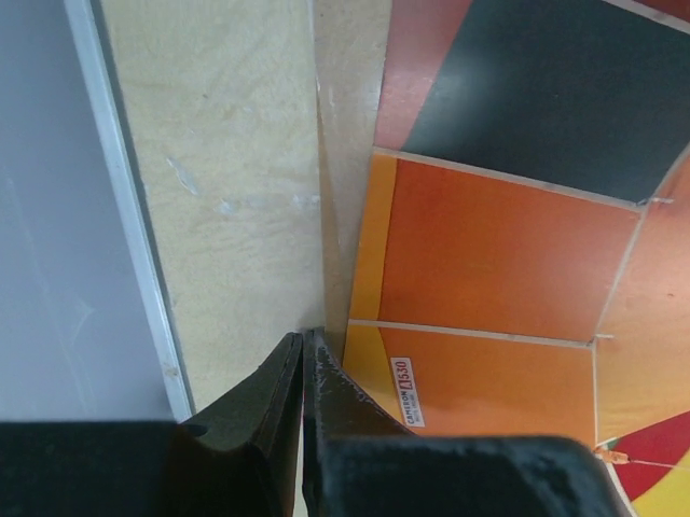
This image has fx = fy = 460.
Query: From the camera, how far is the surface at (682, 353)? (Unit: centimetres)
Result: Maybe 11.9 cm.
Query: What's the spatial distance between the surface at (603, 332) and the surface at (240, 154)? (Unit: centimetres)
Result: Somewhere around 10.7 cm.
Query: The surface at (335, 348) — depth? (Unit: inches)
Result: It's about 5.6 in away.
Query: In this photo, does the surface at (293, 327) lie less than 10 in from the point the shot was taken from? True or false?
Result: True
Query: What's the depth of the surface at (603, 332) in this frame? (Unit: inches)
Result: Its depth is about 4.8 in.
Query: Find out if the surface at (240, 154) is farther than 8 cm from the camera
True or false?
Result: True
